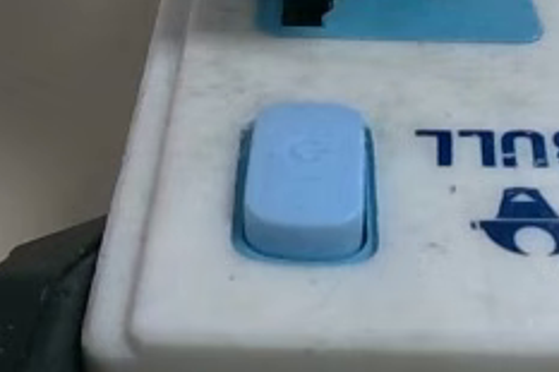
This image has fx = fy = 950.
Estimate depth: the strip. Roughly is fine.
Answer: It's about 9 cm away.
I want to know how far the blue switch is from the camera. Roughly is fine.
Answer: I'd estimate 9 cm.
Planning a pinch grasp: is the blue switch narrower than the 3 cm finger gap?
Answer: yes
